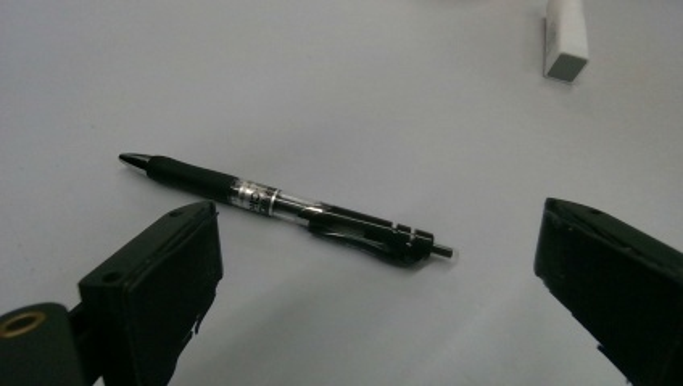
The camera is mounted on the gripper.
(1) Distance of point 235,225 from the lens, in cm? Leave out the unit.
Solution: 14.6
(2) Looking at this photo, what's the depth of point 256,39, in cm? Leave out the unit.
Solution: 22.5
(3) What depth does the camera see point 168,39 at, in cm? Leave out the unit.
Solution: 21.7
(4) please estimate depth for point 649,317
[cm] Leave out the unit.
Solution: 6.1
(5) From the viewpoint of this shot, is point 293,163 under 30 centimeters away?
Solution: Yes
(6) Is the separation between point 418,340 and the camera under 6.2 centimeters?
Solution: No
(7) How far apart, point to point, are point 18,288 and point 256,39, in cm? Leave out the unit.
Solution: 17.8
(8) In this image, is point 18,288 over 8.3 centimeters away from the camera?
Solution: Yes
